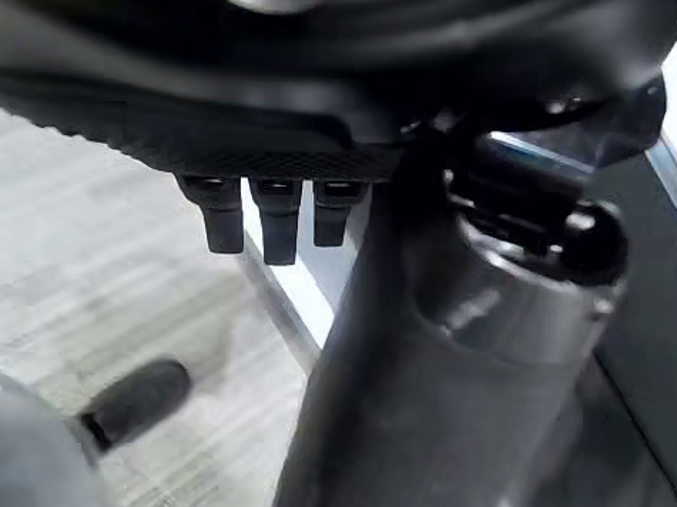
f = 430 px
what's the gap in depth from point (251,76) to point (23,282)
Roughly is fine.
about 18 inches

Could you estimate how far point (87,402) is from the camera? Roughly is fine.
about 20 inches

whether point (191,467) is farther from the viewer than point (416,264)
yes

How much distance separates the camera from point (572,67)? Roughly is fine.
about 2 inches

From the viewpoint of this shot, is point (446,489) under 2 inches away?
no

